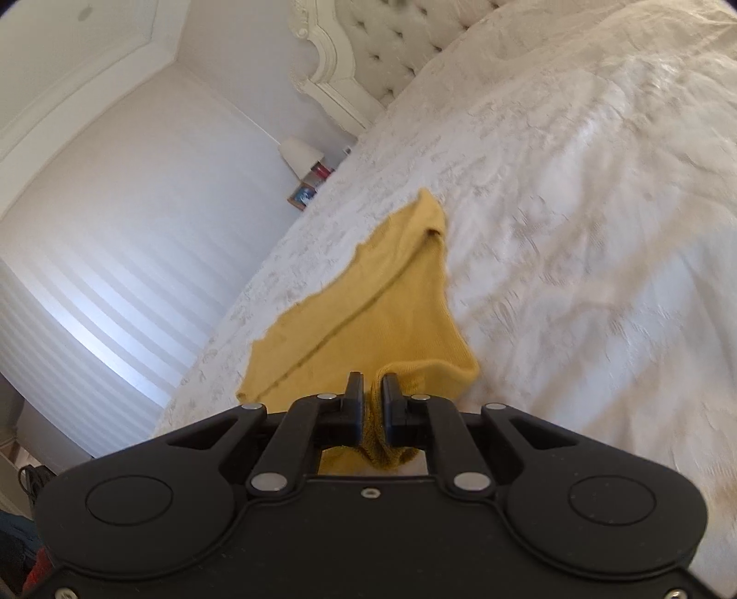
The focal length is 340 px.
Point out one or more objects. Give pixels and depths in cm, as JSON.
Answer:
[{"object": "lamp", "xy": [301, 154], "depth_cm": 175.8}, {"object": "striped wall", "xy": [114, 221], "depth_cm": 137.3}]

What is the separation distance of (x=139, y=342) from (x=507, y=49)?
1853 mm

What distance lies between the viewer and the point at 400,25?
39.71 inches

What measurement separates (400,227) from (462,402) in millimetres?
312

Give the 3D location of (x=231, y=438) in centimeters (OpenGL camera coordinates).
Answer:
(-3.3, -3.1, -7.0)

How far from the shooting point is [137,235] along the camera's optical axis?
143.7cm

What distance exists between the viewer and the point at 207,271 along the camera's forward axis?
1.64 metres

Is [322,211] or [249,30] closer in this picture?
[322,211]

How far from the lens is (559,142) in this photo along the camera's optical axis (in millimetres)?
283

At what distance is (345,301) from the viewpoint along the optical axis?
443mm

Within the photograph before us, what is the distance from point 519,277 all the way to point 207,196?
1867 mm

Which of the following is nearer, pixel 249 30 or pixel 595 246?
pixel 595 246

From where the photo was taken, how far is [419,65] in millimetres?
1133

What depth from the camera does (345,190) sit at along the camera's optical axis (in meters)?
1.02

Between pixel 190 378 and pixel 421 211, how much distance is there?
82.9cm

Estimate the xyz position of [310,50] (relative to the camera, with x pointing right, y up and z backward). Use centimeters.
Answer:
(-30.3, 120.6, -129.7)

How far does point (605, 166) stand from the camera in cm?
21.0

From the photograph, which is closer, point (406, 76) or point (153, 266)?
point (406, 76)
